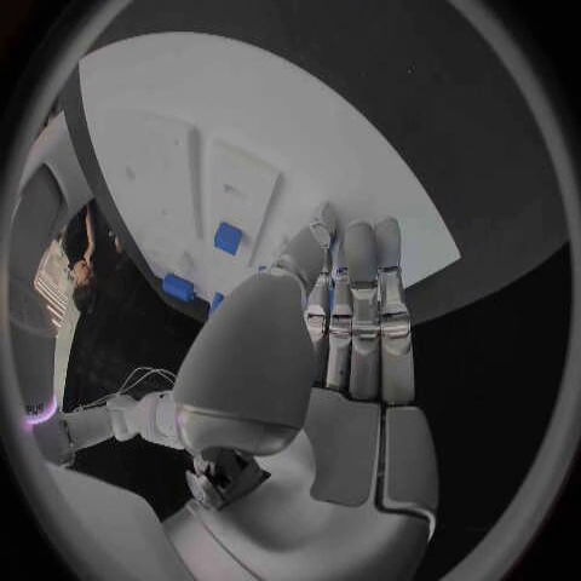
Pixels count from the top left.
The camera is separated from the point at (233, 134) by 8.8cm.
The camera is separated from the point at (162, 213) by 14.7cm.
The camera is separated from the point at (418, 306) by 20.0cm.
